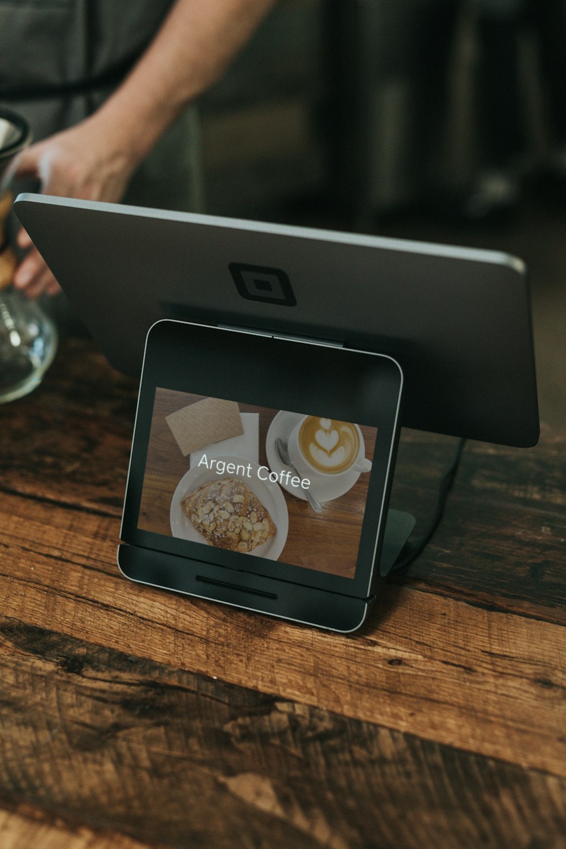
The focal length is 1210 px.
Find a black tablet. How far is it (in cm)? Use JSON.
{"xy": [263, 473], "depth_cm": 78.2}
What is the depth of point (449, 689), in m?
0.74
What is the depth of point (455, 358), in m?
0.75
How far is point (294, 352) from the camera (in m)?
0.78
